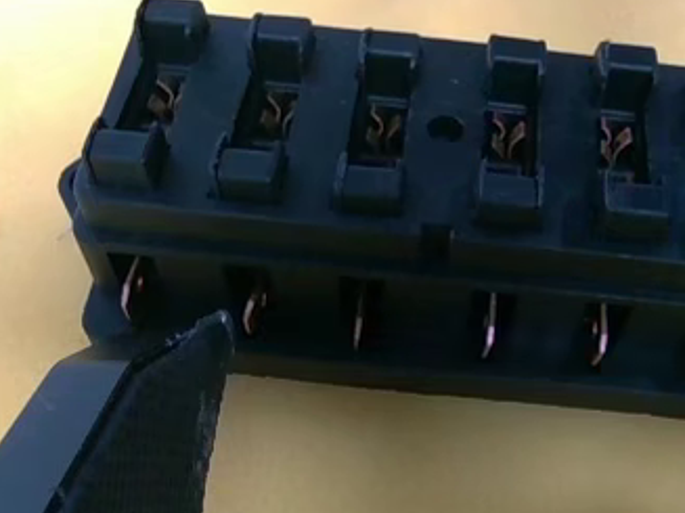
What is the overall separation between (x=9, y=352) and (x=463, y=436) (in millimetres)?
71

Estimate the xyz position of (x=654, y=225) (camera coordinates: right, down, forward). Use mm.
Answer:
(39, -4, 99)

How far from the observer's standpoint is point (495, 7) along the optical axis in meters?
0.169

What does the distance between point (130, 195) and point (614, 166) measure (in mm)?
65

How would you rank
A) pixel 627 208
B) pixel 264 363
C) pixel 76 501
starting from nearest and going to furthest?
pixel 76 501
pixel 627 208
pixel 264 363

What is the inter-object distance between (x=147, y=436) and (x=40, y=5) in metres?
0.129

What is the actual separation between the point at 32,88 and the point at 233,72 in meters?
0.064

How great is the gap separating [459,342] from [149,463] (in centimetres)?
5.3

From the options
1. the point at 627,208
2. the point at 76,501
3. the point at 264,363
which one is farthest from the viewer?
the point at 264,363

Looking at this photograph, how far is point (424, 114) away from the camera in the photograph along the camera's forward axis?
0.115 meters

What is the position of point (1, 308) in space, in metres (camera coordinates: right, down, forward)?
(-0.054, 0.008, 0.138)

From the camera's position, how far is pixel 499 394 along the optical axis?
0.390 ft

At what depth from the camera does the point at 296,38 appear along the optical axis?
0.382 feet

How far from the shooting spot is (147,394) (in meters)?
0.077

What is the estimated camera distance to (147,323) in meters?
0.119

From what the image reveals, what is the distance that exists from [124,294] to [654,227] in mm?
71

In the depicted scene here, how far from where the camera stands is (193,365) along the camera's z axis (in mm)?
90

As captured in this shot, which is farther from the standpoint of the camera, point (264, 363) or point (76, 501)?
point (264, 363)

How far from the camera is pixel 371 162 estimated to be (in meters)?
0.114

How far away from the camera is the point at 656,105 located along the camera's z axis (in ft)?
0.372

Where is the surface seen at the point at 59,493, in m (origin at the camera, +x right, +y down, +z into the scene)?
(-0.021, 0.018, 0.063)

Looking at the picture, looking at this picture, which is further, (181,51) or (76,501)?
(181,51)

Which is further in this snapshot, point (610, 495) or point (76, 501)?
point (610, 495)
